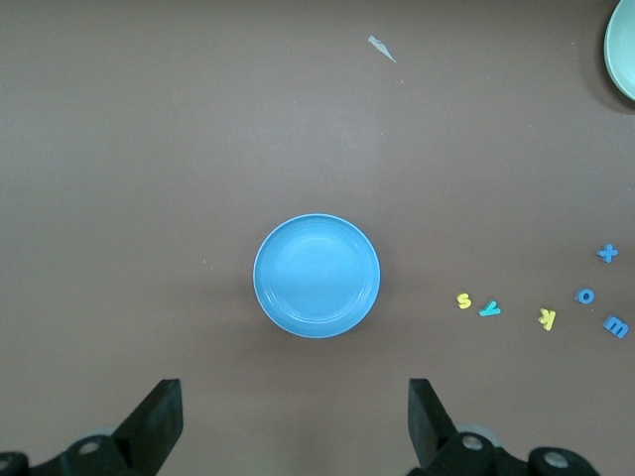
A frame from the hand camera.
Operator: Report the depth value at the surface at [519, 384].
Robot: 65.3 cm
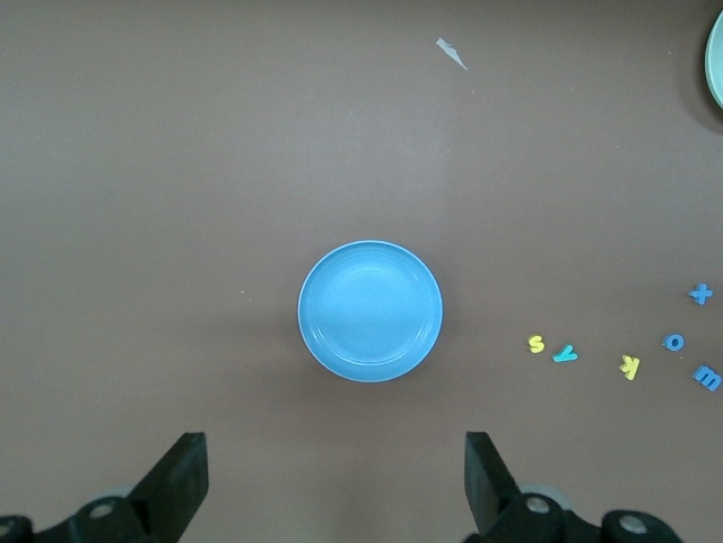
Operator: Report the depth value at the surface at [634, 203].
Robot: 60.8 cm
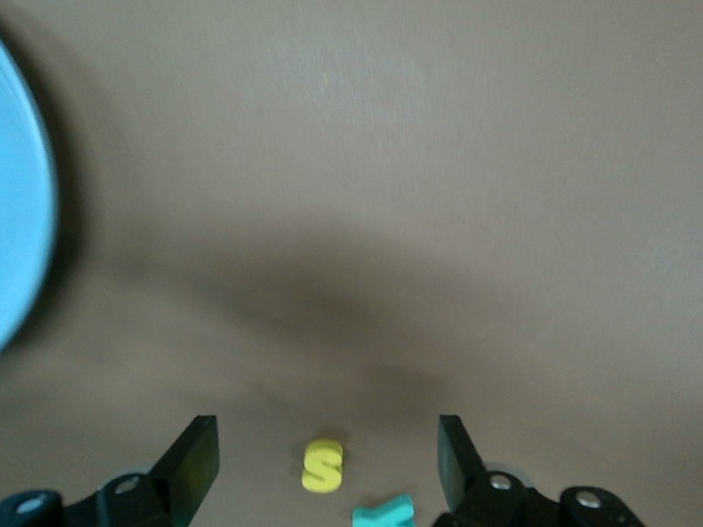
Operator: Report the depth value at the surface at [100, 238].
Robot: 19.1 cm
